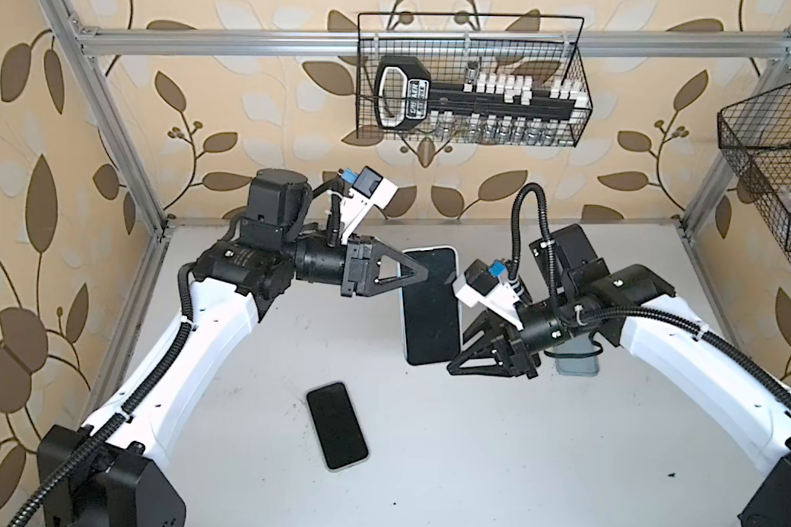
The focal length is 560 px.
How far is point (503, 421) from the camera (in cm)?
93.3
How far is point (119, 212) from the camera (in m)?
1.138
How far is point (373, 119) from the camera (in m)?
0.872
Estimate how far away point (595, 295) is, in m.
0.581
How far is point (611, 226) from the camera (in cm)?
123.6
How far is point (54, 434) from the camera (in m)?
0.438
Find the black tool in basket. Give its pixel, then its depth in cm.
(406, 94), 84.7 cm
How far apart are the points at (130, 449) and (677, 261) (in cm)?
109.8
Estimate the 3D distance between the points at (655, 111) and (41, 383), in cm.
116.1
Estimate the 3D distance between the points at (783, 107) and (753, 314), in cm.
37.6
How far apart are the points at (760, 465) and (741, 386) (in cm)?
6.6
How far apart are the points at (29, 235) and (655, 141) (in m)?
1.117
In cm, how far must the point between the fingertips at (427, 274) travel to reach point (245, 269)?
21.8
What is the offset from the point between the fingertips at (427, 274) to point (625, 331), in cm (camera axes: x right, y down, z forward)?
19.3, 5.8, -10.1
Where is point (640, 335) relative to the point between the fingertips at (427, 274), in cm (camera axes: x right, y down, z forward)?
20.3, 6.1, -11.4
